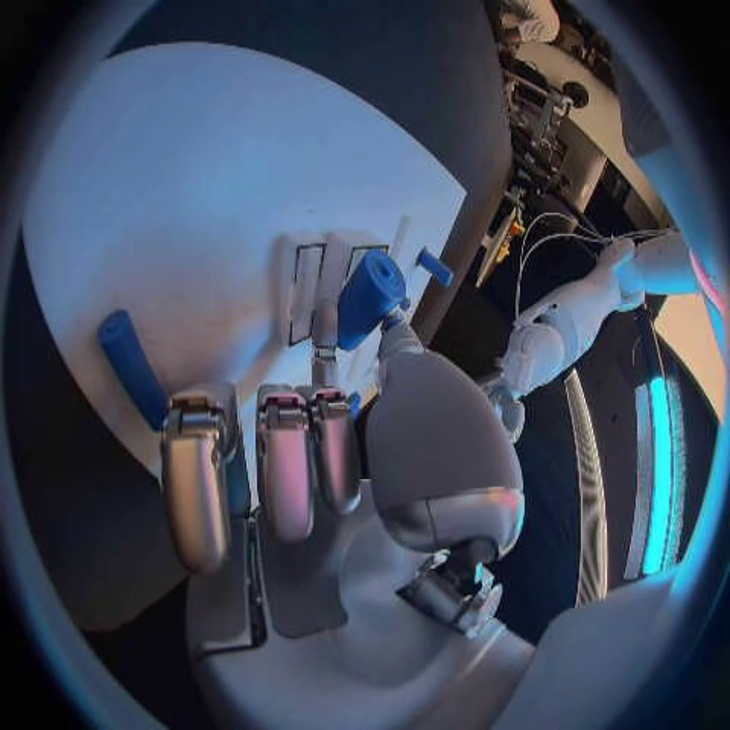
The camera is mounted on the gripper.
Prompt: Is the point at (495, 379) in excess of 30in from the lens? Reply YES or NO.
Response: NO

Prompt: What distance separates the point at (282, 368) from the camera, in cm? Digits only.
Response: 15.1

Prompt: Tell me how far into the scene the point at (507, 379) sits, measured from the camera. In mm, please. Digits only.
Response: 306

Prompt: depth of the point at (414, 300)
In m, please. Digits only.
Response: 0.305

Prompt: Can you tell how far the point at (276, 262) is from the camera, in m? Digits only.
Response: 0.098

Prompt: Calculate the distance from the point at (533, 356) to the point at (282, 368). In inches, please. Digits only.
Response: 14.3

